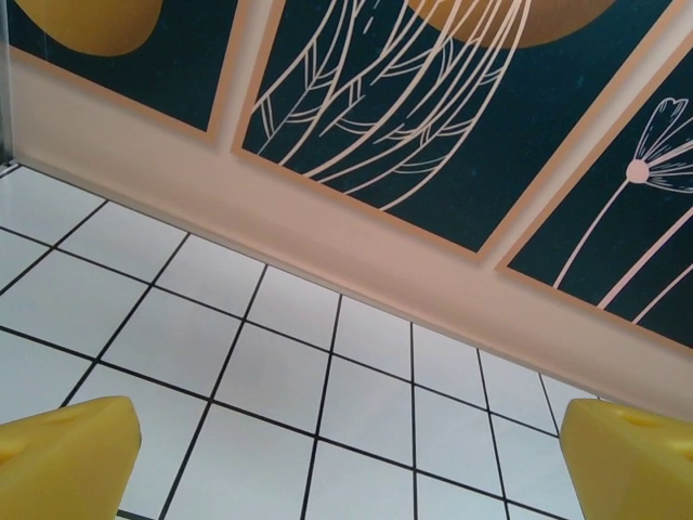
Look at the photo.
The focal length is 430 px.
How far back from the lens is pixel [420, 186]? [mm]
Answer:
487 millimetres.
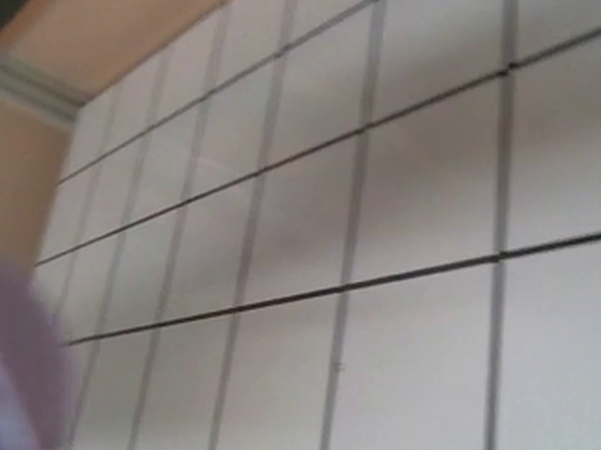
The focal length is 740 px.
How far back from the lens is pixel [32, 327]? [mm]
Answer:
113 millimetres.
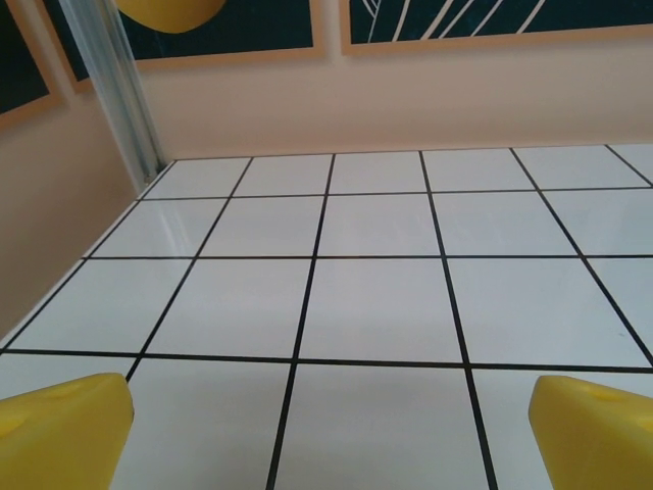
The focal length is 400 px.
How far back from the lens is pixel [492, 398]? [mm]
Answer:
210 millimetres.
